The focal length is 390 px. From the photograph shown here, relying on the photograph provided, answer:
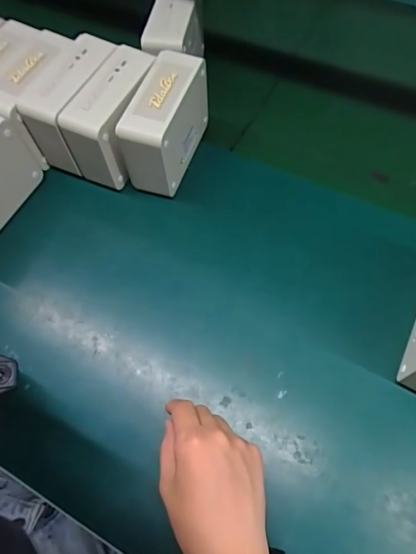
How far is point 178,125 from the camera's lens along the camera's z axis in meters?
0.443

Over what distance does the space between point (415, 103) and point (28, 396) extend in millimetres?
620

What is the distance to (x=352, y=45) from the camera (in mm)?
694

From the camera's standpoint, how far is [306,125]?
21.97 inches

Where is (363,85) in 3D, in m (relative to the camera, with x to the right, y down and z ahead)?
(0.232, -0.286, 0.588)

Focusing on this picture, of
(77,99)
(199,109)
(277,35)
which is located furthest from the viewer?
(277,35)

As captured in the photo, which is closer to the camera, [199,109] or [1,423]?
[1,423]

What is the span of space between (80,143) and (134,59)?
120 mm

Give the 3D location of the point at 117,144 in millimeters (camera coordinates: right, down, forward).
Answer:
(-101, -148, 440)

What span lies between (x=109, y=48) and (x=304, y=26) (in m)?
0.411

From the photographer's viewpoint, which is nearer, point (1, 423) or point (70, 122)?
point (1, 423)

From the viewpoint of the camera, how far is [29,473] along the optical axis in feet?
1.222

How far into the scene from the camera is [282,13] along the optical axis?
0.705 m

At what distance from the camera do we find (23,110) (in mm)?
439

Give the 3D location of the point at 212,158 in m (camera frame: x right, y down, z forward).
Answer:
(0.005, -0.159, 0.531)

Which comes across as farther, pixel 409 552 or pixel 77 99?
pixel 77 99

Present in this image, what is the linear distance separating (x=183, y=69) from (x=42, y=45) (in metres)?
0.181

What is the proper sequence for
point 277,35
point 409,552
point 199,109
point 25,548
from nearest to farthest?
point 409,552, point 25,548, point 199,109, point 277,35

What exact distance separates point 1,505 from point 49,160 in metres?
0.398

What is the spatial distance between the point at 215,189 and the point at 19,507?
410 mm

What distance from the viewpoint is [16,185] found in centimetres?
47.8

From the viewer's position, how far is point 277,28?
28.73 inches

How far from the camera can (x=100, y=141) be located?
1.418 ft
